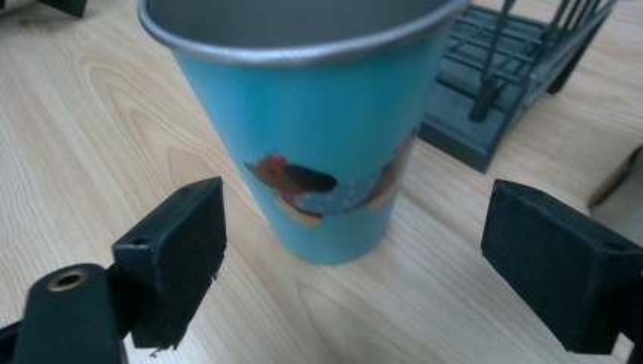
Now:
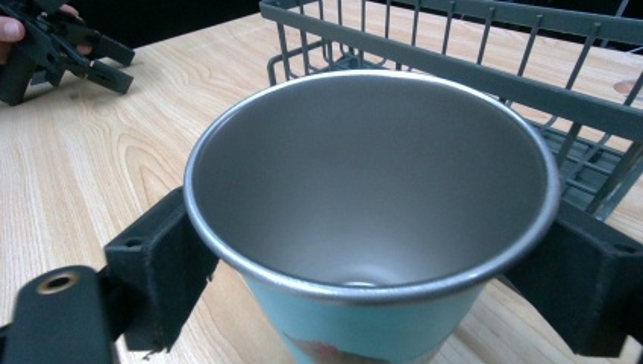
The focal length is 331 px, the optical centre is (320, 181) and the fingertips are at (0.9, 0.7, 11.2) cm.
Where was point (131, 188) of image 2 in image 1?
[101, 106]
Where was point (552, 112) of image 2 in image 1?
out of view
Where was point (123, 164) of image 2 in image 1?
[89, 84]
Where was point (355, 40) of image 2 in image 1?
out of view
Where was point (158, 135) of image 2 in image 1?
[122, 55]
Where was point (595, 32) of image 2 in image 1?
out of view
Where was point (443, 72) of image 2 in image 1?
out of view
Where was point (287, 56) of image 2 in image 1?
out of view
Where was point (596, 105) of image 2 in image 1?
out of view
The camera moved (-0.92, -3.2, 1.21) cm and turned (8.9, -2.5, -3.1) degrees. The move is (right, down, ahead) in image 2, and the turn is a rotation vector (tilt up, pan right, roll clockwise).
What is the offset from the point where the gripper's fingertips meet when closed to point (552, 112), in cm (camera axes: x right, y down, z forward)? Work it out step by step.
In image 1: out of view, so can't triangulate
Estimated depth ≈ 11.5 cm
Right of the camera = (x − centre x) × depth ÷ focal length = (552 − 320) × 11.5 ÷ 331 = 8.1 cm
Down from the camera = (y − centre y) × depth ÷ focal length = (112 − 181) × 11.5 ÷ 331 = -2.4 cm
Offset = (right, down, depth) − fingertips = (8.1, -2.4, 11.5) − (0.9, 0.7, 11.2) = (7.2, -3.1, 0.3) cm
Between the fingers? no
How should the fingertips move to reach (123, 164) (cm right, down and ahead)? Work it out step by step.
In image 1: (89, 84)
Lens distortion: small
With the camera's turn undone = (89, 84) rotated by (-8.9, 2.5, 3.1) degrees = (121, 129)
Parallax in y = 129 − 164 = -35 px
Pixels from centre = 129 − 181 = -52 px
Depth = (focal length × move down − pixels from centre × move ahead) ÷ parallax = (331 × (-3.2) − (-52) × 1.21) ÷ (-35) = (-1059.2 − (-62.92)) ÷ (-35) = -996.28 ÷ (-35) = 28.5 cm
Right of the camera = (x − centre x) × depth ÷ focal length = (123 − 320) × 28.5 ÷ 331 = -17.0 cm
Down from the camera = (y − centre y) × depth ÷ focal length = (164 − 181) × 28.5 ÷ 331 = -1.5 cm
Offset = (right, down, depth) − fingertips = (-17.0, -1.5, 28.5) − (0.9, 0.7, 11.2) = (-17.9, -2.2, 17.3) cm
Between the fingers? no
